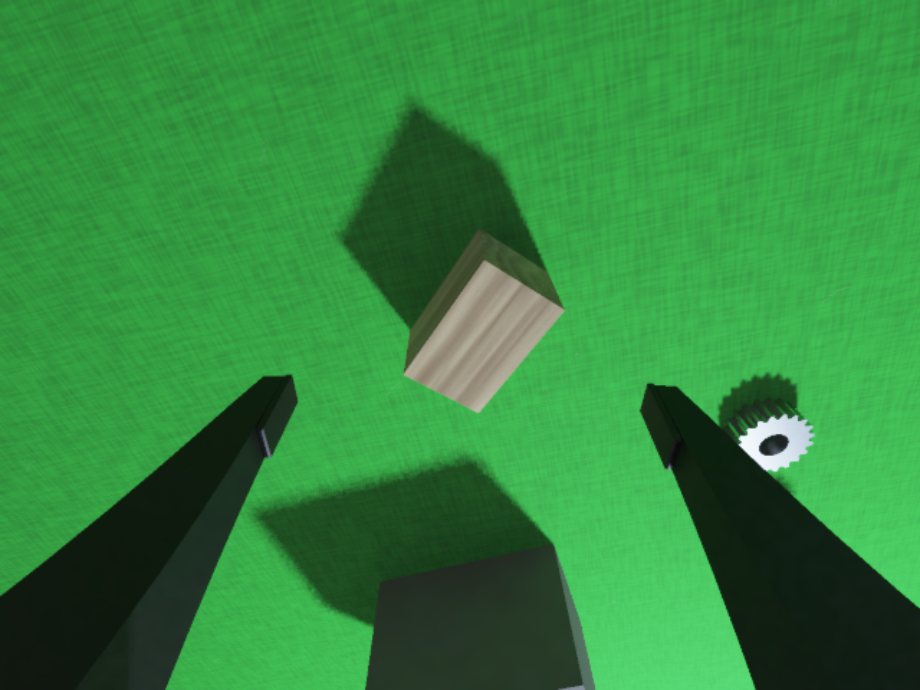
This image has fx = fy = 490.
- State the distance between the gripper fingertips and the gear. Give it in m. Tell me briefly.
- Roughly 0.173 m.
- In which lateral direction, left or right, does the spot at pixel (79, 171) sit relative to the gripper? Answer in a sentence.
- It's left for the spot at pixel (79, 171).
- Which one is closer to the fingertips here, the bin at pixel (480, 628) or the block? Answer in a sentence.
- The block is nearer.
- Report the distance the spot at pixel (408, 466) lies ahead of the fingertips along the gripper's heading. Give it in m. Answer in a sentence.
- I'd say 0.087 m.
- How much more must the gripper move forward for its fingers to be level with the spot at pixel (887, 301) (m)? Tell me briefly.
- 0.099 m forward.
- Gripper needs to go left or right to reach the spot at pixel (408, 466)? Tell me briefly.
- Should be left.
